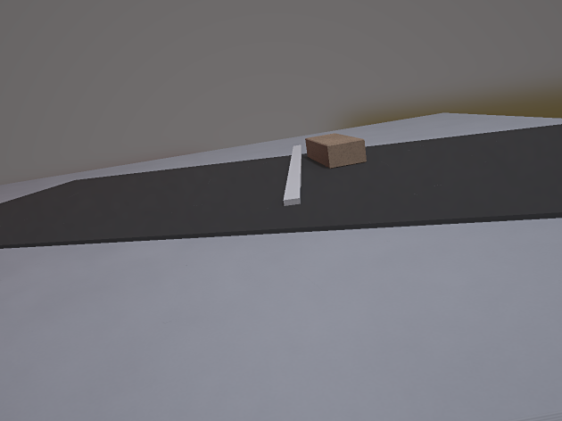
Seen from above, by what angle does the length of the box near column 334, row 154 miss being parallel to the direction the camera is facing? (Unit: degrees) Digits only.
7
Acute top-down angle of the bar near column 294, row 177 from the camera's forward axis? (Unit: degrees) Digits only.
5
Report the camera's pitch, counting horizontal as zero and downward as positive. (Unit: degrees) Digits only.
15
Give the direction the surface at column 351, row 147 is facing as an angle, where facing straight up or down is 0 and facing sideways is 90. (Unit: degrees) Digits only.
90
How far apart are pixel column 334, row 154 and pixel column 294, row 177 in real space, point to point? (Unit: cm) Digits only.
5.1
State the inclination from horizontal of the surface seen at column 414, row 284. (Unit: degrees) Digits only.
0
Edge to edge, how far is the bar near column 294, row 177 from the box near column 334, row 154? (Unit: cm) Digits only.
0.6
